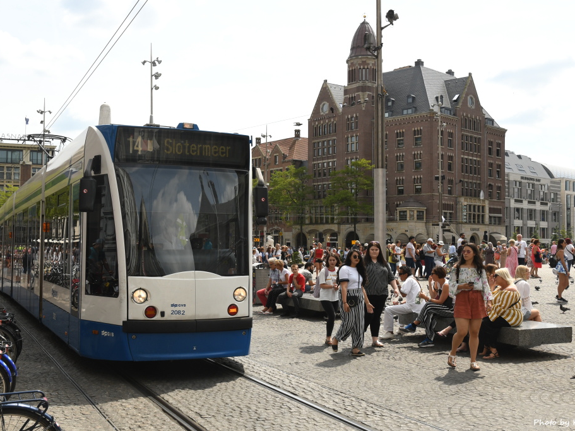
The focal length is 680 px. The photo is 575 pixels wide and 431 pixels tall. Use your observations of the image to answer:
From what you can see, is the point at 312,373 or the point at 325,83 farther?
the point at 325,83

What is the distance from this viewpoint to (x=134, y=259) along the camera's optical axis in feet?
24.5

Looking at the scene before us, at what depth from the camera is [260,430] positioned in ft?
18.7

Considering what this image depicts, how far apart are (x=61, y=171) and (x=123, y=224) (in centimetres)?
327

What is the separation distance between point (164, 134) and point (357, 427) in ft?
13.5

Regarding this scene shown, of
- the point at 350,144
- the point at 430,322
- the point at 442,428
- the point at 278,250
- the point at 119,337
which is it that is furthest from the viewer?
the point at 350,144

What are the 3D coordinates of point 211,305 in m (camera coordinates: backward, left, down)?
(-7.72, 0.87, 1.02)

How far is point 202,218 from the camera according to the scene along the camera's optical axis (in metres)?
7.81

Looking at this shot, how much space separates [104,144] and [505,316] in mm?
5910

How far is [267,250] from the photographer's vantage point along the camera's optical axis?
33185 millimetres

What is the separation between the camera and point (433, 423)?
19.6 feet

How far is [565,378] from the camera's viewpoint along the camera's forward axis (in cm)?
802

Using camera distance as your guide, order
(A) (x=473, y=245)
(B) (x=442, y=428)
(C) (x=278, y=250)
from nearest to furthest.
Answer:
(B) (x=442, y=428) < (A) (x=473, y=245) < (C) (x=278, y=250)

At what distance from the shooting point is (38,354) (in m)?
9.80

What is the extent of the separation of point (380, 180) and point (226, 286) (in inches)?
331

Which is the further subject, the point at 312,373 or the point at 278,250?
the point at 278,250

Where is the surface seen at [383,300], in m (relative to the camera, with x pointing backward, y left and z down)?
(-10.43, -1.47, 1.30)

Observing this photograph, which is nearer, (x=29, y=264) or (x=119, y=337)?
(x=119, y=337)

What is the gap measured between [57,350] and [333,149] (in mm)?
67520

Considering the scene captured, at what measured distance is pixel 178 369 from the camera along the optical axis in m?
8.66

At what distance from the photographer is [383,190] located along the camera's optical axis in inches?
620

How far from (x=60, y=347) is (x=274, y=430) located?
5862 mm

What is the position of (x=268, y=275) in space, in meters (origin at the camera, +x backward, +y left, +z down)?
(-17.98, 0.50, 1.59)
